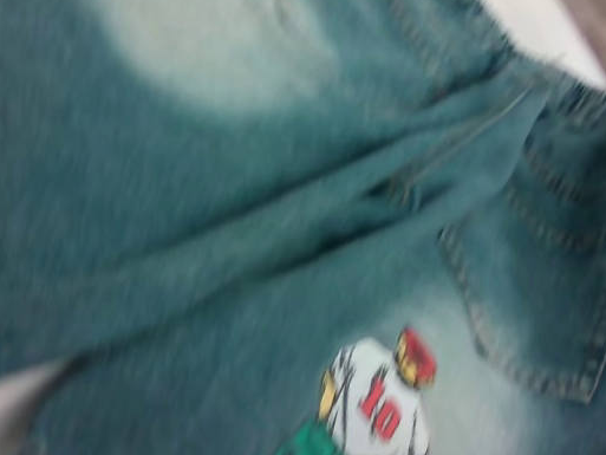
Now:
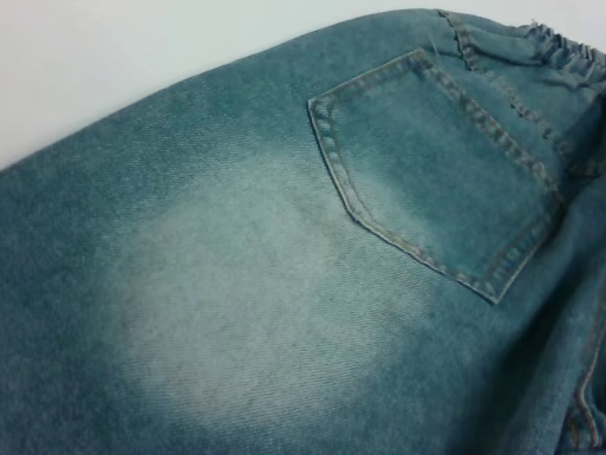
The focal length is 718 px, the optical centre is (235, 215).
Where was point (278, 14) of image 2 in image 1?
out of view
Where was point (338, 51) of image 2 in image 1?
out of view
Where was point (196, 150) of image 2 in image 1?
out of view
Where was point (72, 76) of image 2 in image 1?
out of view
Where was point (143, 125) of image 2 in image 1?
out of view
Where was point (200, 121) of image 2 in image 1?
out of view
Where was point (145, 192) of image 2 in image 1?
out of view
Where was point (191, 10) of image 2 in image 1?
out of view
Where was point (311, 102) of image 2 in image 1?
out of view
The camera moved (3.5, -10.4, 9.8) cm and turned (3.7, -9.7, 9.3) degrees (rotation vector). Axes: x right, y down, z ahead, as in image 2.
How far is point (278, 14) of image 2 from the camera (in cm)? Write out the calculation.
Same point in image 1: out of view, so can't triangulate
Estimated depth ≈ 36.0 cm
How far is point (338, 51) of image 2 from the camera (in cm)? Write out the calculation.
Same point in image 1: out of view, so can't triangulate
Estimated depth ≈ 34.8 cm
